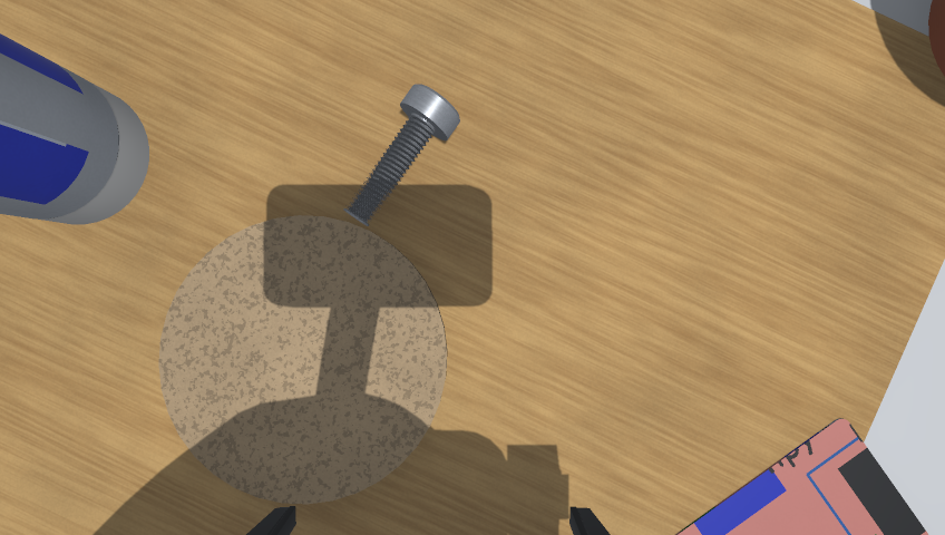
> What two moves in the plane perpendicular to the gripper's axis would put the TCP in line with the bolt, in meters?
left by 0.010 meters / up by 0.110 meters
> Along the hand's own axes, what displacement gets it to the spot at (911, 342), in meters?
right by 0.164 meters / up by 0.045 meters / forward by 0.028 meters
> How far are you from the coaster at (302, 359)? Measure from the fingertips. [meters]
0.065 meters
